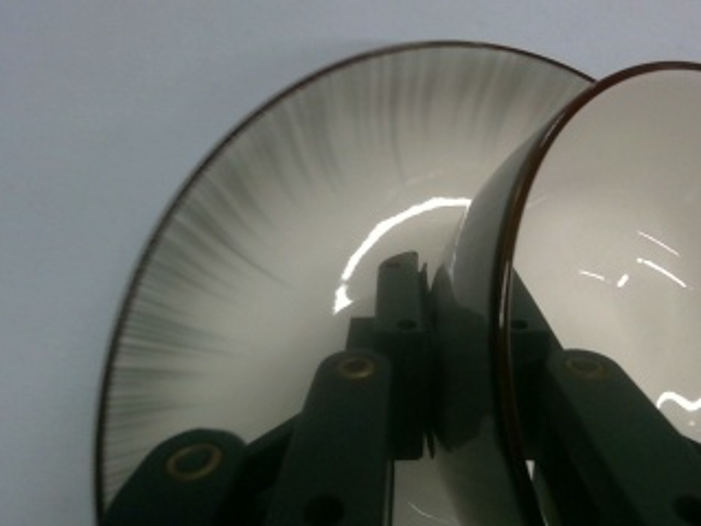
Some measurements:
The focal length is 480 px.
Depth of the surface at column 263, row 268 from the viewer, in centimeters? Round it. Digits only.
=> 12
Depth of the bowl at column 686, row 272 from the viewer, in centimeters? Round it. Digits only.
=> 14
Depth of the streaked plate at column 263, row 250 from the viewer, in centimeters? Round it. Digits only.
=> 12
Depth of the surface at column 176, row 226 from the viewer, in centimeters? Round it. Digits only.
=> 9
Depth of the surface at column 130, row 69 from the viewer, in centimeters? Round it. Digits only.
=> 14
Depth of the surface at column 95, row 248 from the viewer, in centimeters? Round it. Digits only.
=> 13
